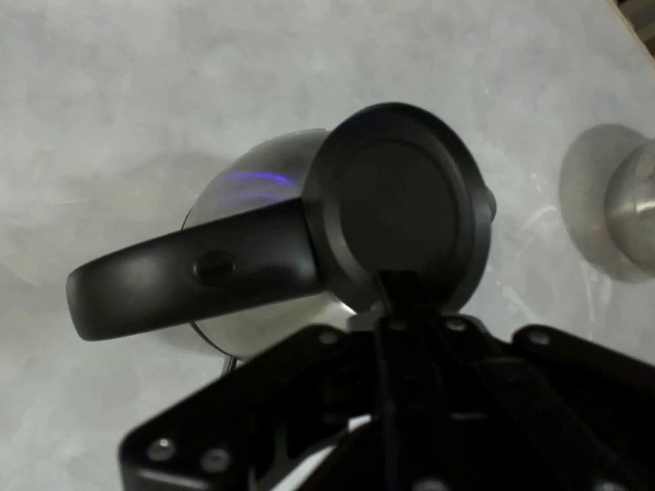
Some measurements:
### What depth does the camera see the raised kettle lid at (398, 198) at?
That's 8.0 inches.

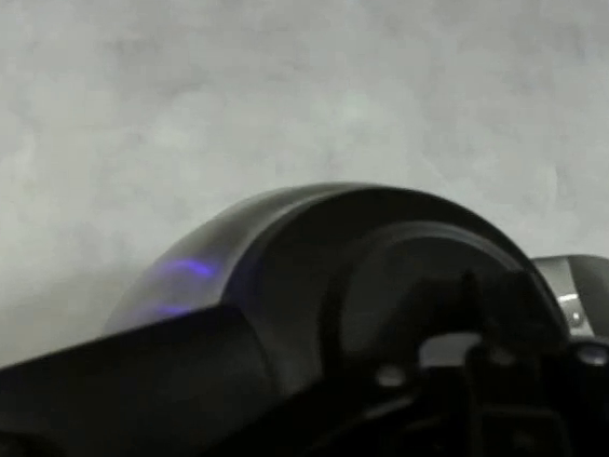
### What depth does the camera see the black handle at (27, 446) at?
That's 5.7 inches.

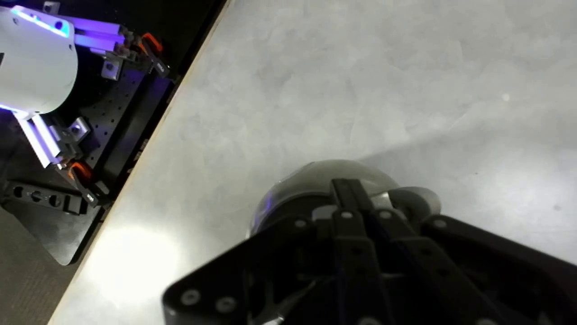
### What depth does the camera see the spot at pixel (146, 192) at?
That's 20.4 inches.

